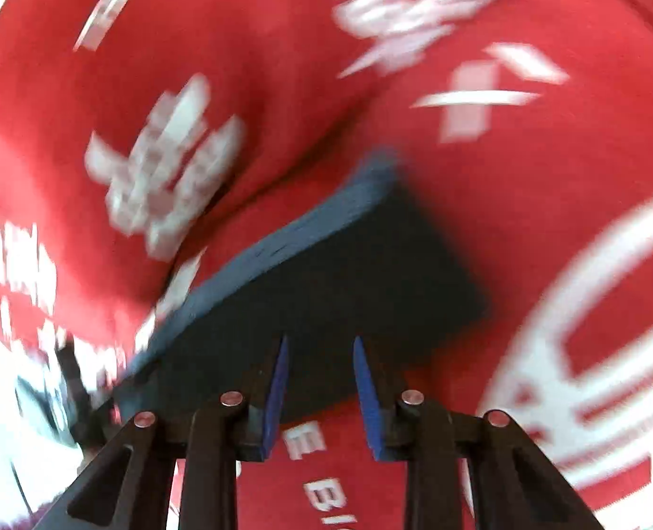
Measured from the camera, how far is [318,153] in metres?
0.254

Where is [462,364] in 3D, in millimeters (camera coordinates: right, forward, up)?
(84, 158, -61)

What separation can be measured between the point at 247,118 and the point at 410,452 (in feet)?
0.820

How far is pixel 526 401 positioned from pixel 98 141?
39.5 centimetres

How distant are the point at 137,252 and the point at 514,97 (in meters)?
0.393

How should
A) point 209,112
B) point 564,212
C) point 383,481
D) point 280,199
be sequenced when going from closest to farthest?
point 564,212 < point 383,481 < point 209,112 < point 280,199

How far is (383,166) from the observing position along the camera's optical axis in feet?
0.685

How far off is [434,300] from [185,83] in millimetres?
255

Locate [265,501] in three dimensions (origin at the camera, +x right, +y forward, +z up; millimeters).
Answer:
(-57, 210, -230)

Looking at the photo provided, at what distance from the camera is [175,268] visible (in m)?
0.354

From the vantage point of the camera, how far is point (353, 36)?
0.531 feet

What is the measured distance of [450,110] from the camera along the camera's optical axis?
17.1 cm

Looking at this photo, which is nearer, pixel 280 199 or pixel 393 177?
pixel 393 177

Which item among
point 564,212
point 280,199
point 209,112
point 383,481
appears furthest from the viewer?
point 280,199

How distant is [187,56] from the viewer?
173 millimetres

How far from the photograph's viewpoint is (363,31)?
16.0 cm

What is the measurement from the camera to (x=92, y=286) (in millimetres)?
335

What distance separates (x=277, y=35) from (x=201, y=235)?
238mm

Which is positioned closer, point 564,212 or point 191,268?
point 564,212

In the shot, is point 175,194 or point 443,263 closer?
point 443,263

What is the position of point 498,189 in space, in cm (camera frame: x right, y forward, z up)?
(10.2, 14.7, 4.5)

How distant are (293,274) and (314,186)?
83 mm

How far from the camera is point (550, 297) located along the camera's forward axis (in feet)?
0.397
